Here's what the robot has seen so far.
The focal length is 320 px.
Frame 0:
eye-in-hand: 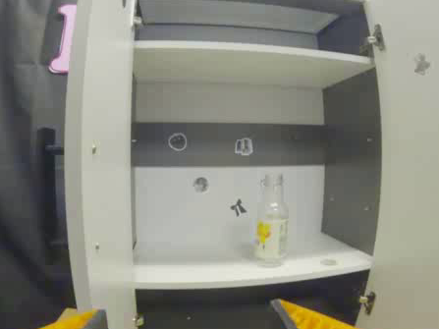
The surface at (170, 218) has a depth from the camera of 31.8 inches.
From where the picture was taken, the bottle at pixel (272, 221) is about 24.2 inches away.
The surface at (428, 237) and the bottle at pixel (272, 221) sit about 12.3 inches from each other.
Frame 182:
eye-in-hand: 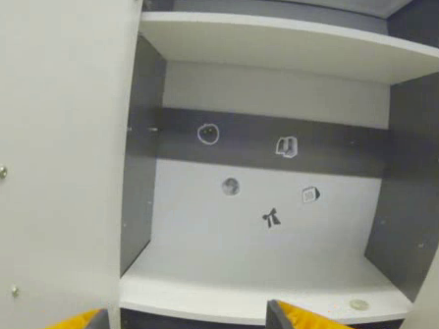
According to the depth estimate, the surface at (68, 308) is 10.6 inches from the camera.
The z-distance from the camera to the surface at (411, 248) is 17.7 inches.
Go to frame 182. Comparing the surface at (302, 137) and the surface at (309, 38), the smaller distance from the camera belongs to the surface at (309, 38).
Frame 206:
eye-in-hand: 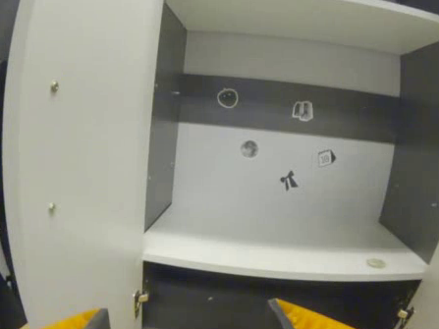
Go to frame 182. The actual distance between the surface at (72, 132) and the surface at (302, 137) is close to 18.4 inches.
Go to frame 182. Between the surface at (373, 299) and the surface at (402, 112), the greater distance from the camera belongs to the surface at (402, 112).
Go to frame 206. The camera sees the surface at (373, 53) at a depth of 23.4 inches.
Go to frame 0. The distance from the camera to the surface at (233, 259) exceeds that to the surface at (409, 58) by 7.7 inches.
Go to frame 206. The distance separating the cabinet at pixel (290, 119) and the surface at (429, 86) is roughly 11.9 inches.
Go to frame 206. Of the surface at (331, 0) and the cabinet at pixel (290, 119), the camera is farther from the cabinet at pixel (290, 119).
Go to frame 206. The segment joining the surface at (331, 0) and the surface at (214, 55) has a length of 12.3 inches.
